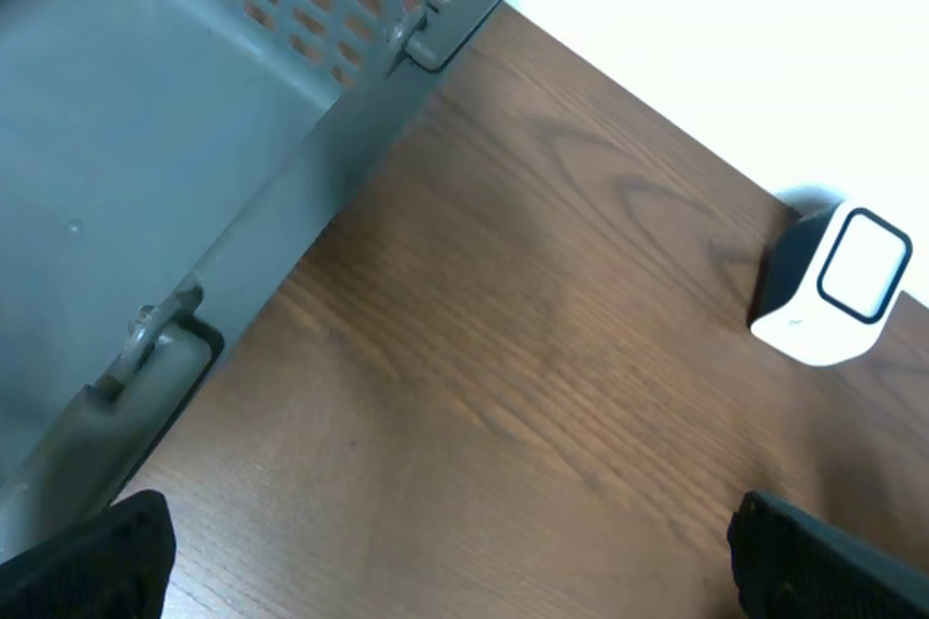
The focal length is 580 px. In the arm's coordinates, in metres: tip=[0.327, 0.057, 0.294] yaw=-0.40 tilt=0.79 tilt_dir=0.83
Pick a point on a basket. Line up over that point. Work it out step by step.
Basket: pixel (141, 214)
Spot straight below the gripper: (291, 494)
Gap right in the image ≈ -0.112 m
Gap up in the image ≈ 0.176 m
Image right, in the arm's axes = (cos(yaw), sin(yaw)) = (cos(-0.40), sin(-0.40)) = (0.921, -0.389)
Image up, in the arm's axes = (-sin(yaw), cos(yaw)) = (0.389, 0.921)
Move = gap right * image right + gap up * image up = -0.112 * (0.921, -0.389) + 0.176 * (0.389, 0.921) = (-0.035, 0.206) m
Target = tip + move = (0.327, 0.057) + (-0.035, 0.206) = (0.292, 0.263) m
Length of the move = sqrt((-0.035)^2 + 0.206^2) = 0.209 m
Lined up to begin with (within 0.02 m)? 0.209 >= 0.02, so no
